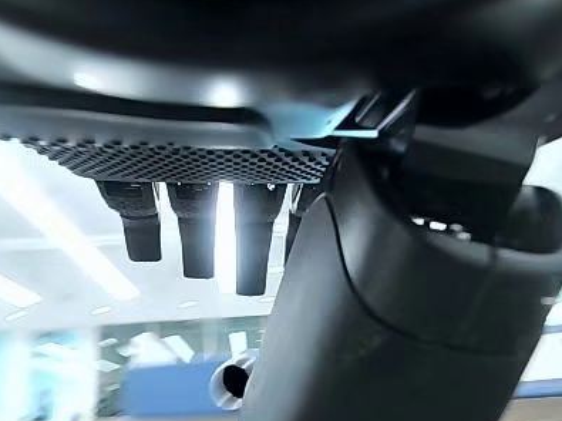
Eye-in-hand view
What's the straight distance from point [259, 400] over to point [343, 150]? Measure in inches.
1.8
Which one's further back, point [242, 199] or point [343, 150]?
point [242, 199]
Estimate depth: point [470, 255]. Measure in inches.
2.1
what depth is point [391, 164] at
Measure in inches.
2.4
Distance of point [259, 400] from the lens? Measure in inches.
3.0
